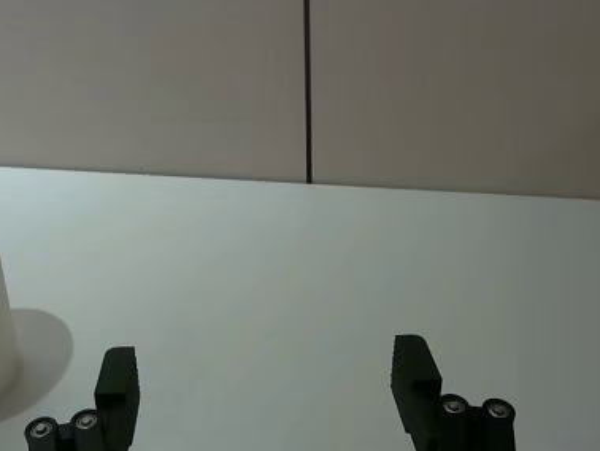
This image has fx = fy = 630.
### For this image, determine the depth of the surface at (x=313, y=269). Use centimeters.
Around 45.1 centimeters.

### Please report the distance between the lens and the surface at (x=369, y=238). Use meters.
Around 0.477 meters.

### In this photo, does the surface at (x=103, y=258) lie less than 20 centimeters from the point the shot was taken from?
No.

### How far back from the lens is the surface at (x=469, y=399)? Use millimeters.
Around 364 millimeters.

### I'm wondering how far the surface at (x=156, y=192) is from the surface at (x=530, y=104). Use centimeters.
Around 30.5 centimeters.

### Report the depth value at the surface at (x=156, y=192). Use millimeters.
Around 530 millimeters.

